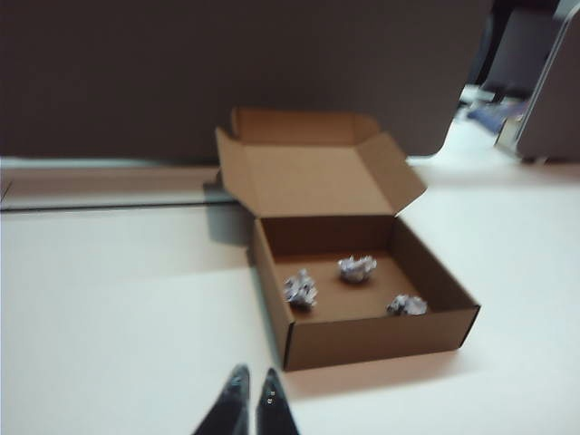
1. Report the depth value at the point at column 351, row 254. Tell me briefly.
About 22.8 inches.
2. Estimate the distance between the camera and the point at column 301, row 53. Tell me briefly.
It's about 27.1 inches away.
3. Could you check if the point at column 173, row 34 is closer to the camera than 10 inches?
no
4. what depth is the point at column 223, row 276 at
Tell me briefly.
19.9 inches, roughly.
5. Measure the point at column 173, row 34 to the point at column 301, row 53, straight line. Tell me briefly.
About 8.0 inches apart.
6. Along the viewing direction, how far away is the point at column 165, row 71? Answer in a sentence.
The camera is 25.4 inches from the point at column 165, row 71.
